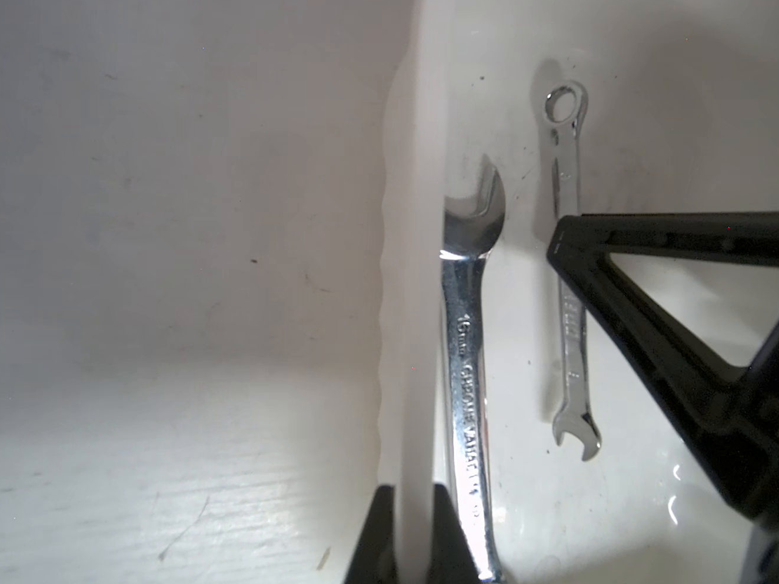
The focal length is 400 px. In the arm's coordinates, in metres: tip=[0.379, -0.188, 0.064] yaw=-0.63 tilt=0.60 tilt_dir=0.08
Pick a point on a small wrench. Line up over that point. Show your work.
Small wrench: pixel (574, 421)
Where the gripper would land: (347, 415)
Error right in the picture ≈ 0.093 m
Error up in the picture ≈ -0.014 m
Picture right, in the arm's axes = (cos(yaw), sin(yaw)) = (cos(-0.63), sin(-0.63)) = (0.808, -0.589)
Picture up, in the arm's axes = (-sin(yaw), cos(yaw)) = (0.589, 0.808)
Move = error right * picture right + error up * picture up = 0.093 * (0.808, -0.589) + (-0.014) * (0.589, 0.808) = (0.067, -0.066) m
Goal = tip + move = (0.379, -0.188) + (0.067, -0.066) = (0.446, -0.254) m
Distance to move = sqrt(0.067^2 + (-0.066)^2) = 0.094 m
Already lined up (within 0.02 m)? 0.094 >= 0.02, so no
